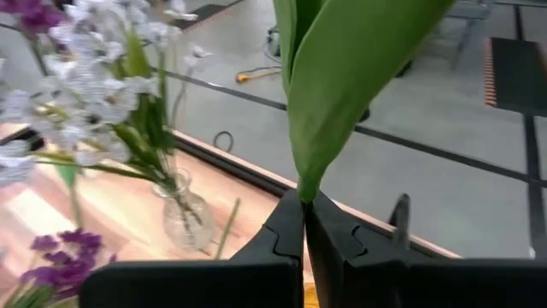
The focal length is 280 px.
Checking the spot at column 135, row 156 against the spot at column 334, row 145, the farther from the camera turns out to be the spot at column 135, row 156.
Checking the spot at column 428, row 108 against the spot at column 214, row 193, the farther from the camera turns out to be the spot at column 428, row 108.
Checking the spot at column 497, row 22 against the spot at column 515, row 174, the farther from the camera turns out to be the spot at column 497, row 22.
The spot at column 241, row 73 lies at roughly 2.76 m from the camera.
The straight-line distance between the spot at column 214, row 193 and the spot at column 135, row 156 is 0.23 m.
